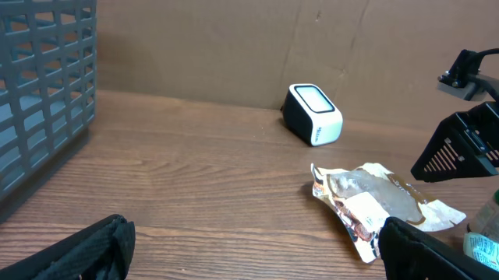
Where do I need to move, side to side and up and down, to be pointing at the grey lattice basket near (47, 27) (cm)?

Left 20.3 cm and up 6.4 cm.

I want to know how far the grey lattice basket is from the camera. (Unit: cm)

Approx. 25.3 cm.

